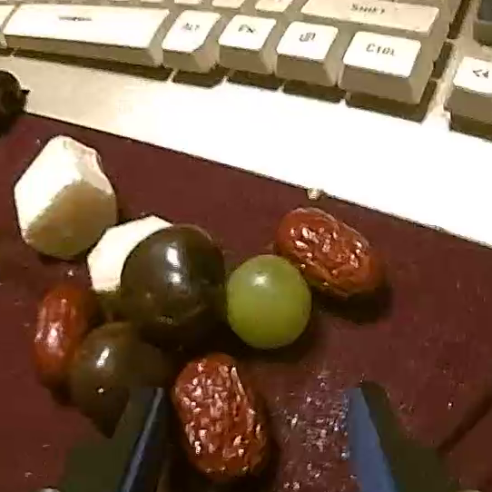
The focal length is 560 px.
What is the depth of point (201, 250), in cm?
12.6
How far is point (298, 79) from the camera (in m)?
0.18
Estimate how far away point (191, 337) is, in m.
0.13
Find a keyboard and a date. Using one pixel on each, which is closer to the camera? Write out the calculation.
Keyboard: at (407, 25), depth ≈ 15.7 cm
Date: at (221, 418), depth ≈ 11.6 cm
Comparison: 11.6 < 15.7
Closer to the camera: date
